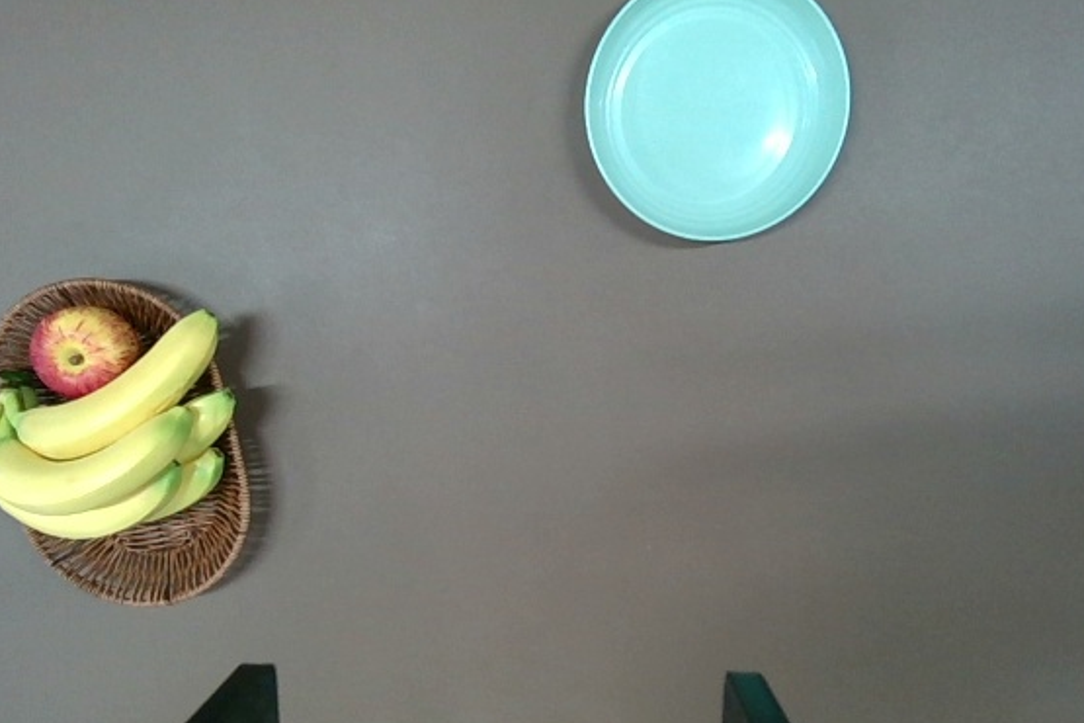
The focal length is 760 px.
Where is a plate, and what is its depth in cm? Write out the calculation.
Pixel: (719, 83)
Endpoints: (584, 100), (848, 100)
Apparent span = 848 - 584 = 264 px
True span ≈ 19.8 cm
Depth = focal length × true span / apparent span = 760 × 19.8 / 264 = 57.0 cm
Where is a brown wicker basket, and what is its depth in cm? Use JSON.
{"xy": [163, 561], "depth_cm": 66.1}
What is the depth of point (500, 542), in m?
0.663
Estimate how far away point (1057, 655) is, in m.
0.671
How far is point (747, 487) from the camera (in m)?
0.647
